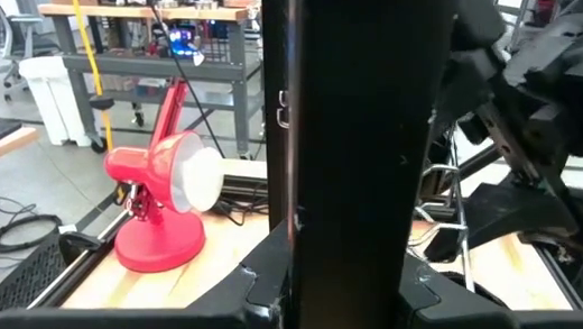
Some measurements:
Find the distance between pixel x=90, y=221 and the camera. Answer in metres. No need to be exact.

1.90 metres, roughly.

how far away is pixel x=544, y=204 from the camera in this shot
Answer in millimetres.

Looks like 215 millimetres.

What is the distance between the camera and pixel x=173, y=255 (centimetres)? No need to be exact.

Roughly 55 centimetres from the viewpoint.

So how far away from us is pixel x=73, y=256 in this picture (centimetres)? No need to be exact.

Roughly 58 centimetres.

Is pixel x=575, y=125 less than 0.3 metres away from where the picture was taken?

Yes.

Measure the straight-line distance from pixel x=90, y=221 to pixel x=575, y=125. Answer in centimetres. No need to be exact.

It's about 212 centimetres.

